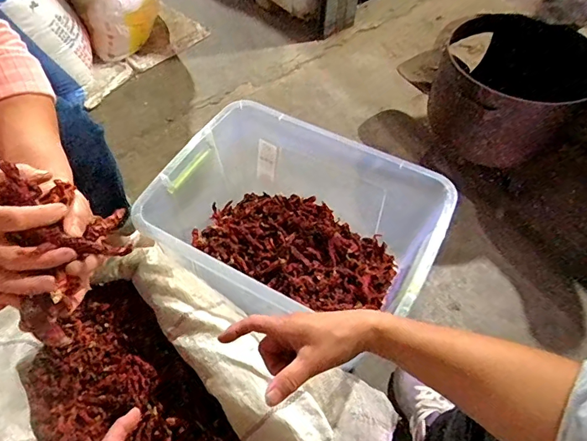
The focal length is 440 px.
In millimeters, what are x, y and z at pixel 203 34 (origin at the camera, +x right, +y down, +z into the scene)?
(-319, -660, 1541)

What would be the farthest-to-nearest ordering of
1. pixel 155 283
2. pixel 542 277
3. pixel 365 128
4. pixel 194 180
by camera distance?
pixel 365 128 > pixel 542 277 > pixel 194 180 > pixel 155 283

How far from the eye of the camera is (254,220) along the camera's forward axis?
0.967 m

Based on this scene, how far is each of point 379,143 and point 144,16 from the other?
863mm

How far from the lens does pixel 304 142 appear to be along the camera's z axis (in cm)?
92.7

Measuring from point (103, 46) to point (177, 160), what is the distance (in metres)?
0.828

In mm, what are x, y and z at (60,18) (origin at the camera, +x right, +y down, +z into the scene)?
(-664, -573, 1209)

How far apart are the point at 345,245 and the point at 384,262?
10.9 cm

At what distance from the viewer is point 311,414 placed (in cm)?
58.0

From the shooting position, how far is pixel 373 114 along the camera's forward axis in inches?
50.77

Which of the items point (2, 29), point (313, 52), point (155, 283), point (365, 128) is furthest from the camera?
point (313, 52)

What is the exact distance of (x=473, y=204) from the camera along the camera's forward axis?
44.62 inches

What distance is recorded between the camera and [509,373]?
0.380 m

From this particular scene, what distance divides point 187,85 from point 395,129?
669mm

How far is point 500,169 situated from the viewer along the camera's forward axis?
1.100m

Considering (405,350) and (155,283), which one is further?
(155,283)

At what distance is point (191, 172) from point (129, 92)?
672 millimetres

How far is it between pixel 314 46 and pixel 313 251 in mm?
892

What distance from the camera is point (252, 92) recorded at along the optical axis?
4.442ft

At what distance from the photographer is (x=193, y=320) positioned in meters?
0.686

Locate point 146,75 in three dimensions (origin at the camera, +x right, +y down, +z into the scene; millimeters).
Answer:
(-484, -479, 1422)

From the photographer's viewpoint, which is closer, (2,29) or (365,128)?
(2,29)

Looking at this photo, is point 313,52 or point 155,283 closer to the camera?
point 155,283
